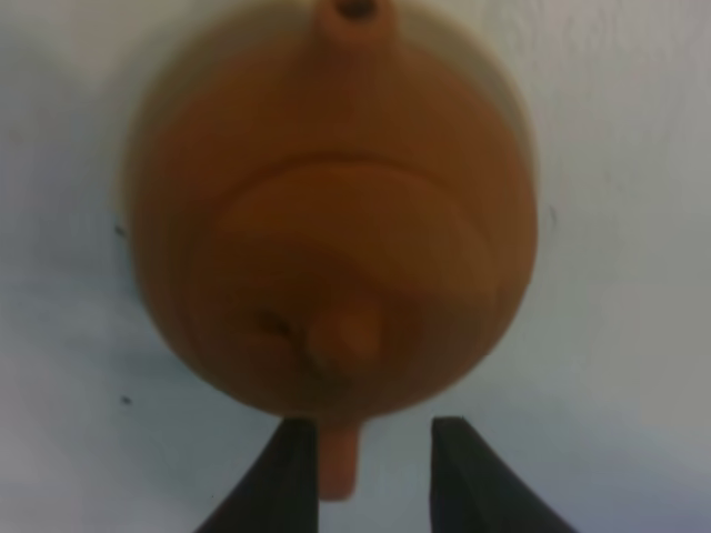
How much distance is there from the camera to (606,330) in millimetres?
239

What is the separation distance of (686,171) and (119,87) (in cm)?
17.0

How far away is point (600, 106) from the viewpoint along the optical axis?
19.9 cm

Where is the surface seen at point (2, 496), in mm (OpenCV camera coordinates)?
(-133, 84, 252)

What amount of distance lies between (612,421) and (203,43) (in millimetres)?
198

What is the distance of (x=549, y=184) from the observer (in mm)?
210

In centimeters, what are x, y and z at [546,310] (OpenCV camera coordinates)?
(6.4, 1.4, 23.3)

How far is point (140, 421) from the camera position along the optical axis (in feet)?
0.791

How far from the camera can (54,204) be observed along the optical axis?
199 millimetres

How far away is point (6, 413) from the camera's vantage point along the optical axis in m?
0.234

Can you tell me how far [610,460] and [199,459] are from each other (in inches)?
6.32

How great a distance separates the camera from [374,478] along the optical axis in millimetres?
265

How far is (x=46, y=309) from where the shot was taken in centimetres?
21.6

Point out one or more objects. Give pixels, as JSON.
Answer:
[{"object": "teapot", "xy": [334, 222]}]

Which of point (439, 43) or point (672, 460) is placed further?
point (672, 460)

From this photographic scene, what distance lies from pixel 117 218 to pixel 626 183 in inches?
6.15
